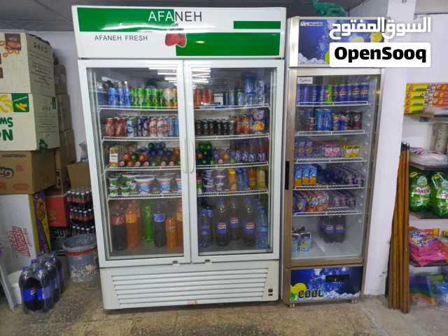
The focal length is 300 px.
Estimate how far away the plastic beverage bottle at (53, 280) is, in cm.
230.0
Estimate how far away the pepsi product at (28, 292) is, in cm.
218.7
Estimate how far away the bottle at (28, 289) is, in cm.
218.7
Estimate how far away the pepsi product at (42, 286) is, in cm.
219.7
